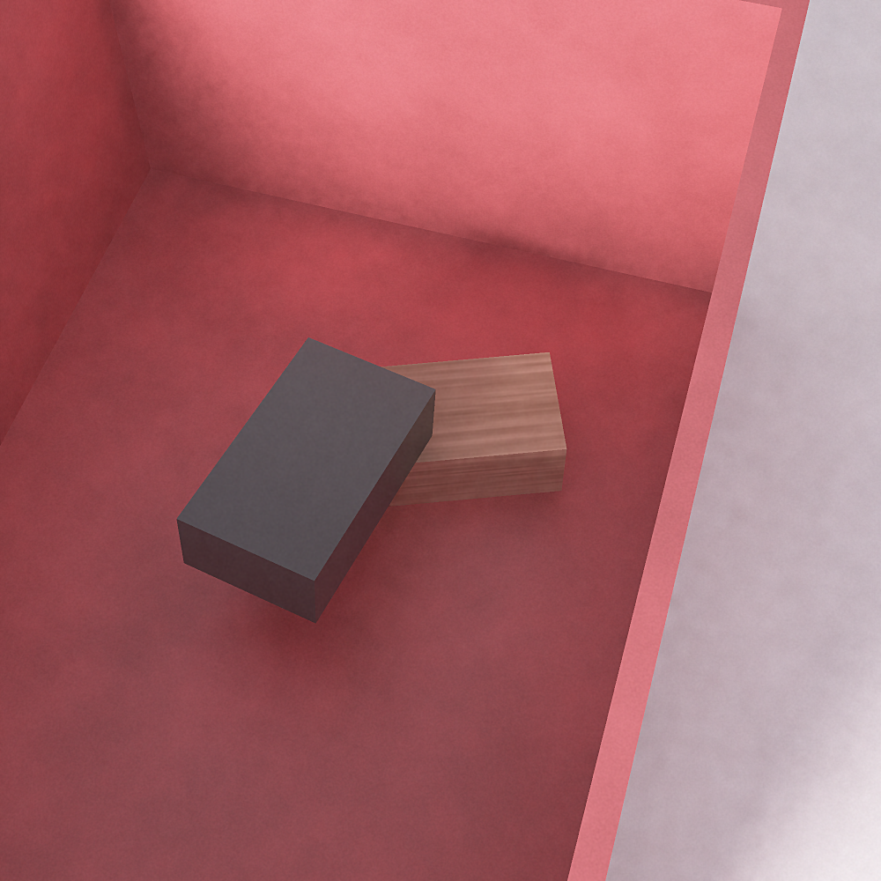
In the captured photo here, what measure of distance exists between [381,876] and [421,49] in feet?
1.081

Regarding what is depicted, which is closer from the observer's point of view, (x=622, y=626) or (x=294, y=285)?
(x=622, y=626)

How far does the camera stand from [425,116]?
63.7 cm

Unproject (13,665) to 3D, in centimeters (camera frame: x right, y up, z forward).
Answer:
(-16.9, -8.9, 57.7)

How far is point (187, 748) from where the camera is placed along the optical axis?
0.558 metres

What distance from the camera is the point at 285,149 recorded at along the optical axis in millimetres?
681

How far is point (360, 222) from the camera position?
702mm

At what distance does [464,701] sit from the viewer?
1.863 feet

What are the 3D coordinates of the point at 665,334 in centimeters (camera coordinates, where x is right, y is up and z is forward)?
(10.3, 4.8, 66.4)

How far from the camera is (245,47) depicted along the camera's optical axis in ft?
2.078

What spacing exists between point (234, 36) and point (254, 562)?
0.796 ft

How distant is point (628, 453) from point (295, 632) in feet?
0.535

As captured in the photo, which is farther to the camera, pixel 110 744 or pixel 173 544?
pixel 173 544

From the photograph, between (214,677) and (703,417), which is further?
(214,677)

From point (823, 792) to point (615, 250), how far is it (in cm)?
26.0

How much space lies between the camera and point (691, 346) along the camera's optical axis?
66.1cm

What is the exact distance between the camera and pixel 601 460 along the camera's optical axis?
628 mm

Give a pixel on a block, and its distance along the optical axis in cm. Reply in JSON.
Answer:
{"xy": [307, 478], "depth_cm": 54.3}
